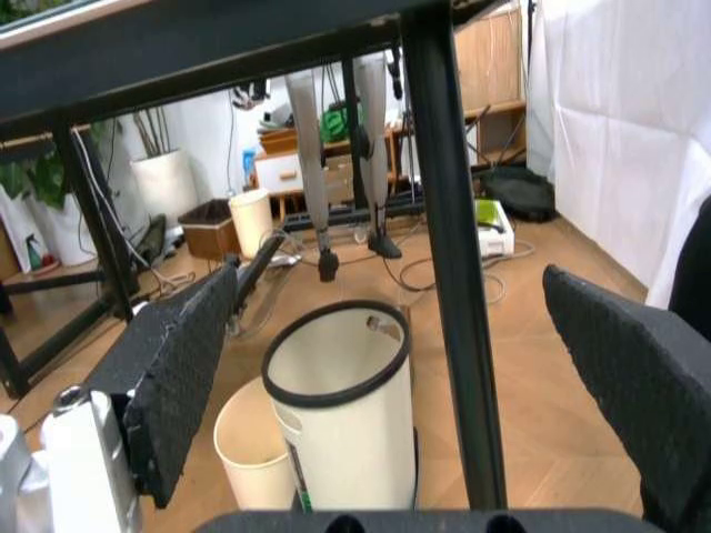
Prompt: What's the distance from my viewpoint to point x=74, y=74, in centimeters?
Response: 30.5 centimeters or so.

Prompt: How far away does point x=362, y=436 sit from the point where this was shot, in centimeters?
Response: Roughly 48.1 centimeters.

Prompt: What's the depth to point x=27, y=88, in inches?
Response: The camera is 12.5 inches from point x=27, y=88.

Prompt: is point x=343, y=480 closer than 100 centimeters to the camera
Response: yes

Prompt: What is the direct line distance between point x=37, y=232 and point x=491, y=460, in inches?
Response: About 134.4 inches apart.

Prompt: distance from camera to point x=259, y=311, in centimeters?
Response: Close to 165.9 centimeters.

